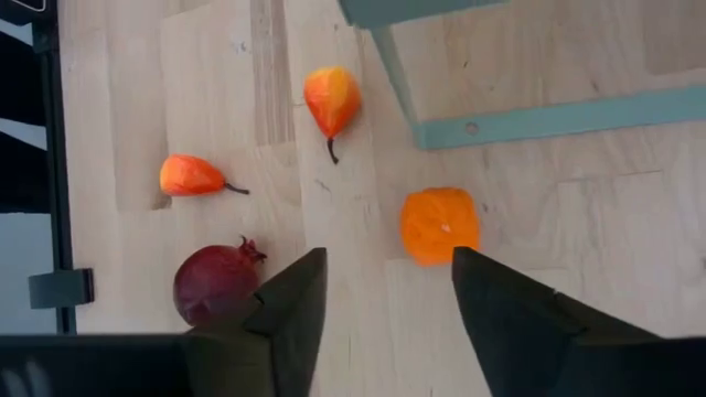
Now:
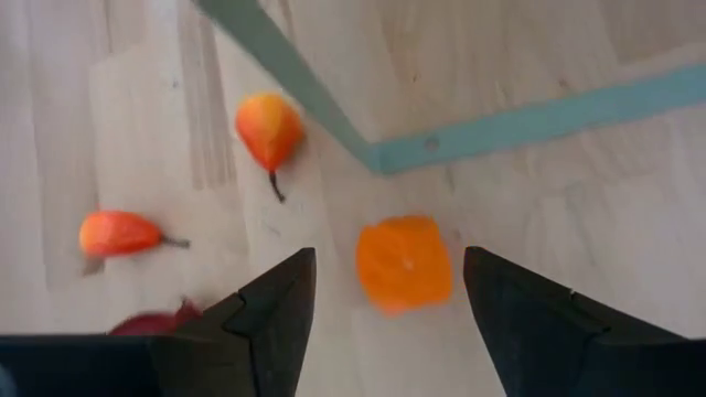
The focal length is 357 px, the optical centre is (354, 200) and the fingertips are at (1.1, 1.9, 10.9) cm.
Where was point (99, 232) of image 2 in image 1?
[176, 173]
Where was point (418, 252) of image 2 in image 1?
[455, 218]
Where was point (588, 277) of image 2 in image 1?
[591, 256]
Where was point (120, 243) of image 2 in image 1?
[192, 185]
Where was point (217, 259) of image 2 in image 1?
[273, 208]
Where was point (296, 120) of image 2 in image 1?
[357, 95]
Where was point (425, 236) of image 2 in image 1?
[461, 206]
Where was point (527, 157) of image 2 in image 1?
[555, 147]
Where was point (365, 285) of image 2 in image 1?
[407, 241]
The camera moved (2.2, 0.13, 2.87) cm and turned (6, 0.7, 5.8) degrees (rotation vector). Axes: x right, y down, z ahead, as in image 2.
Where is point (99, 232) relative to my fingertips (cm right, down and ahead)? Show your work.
Match in image 1: (176, 173)
Lens distortion: small
Without the rotation = (176, 173) rotated by (-6, -0.7, -5.8) degrees = (171, 229)
Disparity in x = 171 − 99 = 72 px
Pixels from centre = 171 − 354 = -183 px
Depth = (focal length × move right − pixels from centre × move ahead) ÷ disparity = (357 × 2.2 − (-183) × 2.87) ÷ 72 = (785.4 − (-525.21)) ÷ 72 = 1310.61 ÷ 72 = 18.2 cm
Right of the camera ≈ -13.2 cm
Down from the camera ≈ 1.6 cm
Offset = (right, down, depth) − fingertips = (-13.2, 1.6, 18.2) − (1.1, 1.9, 10.9) = (-14.3, -0.3, 7.3) cm
Is that point where the fingertips would close? no
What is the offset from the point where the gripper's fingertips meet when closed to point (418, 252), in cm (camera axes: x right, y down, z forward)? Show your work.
Match in image 1: (455, 218)
Lens distortion: small
Without the rotation = (455, 218) rotated by (-6, -0.7, -5.8) degrees = (454, 245)
Disparity in x = 454 − 418 = 36 px
Pixels from centre = 454 − 354 = 100 px
Depth = (focal length × move right − pixels from centre × move ahead) ÷ disparity = (357 × 2.2 − 100 × 2.87) ÷ 36 = (785.4 − 287) ÷ 36 = 498.4 ÷ 36 = 13.8 cm
Right of the camera = (x − centre x) × depth ÷ focal length = (418 − 354) × 13.8 ÷ 357 = 2.5 cm
Down from the camera = (y − centre y) × depth ÷ focal length = (252 − 200) × 13.8 ÷ 357 = 2.0 cm
Offset = (right, down, depth) − fingertips = (2.5, 2.0, 13.8) − (1.1, 1.9, 10.9) = (1.4, 0.1, 2.9) cm
Is that point where the fingertips would close? no
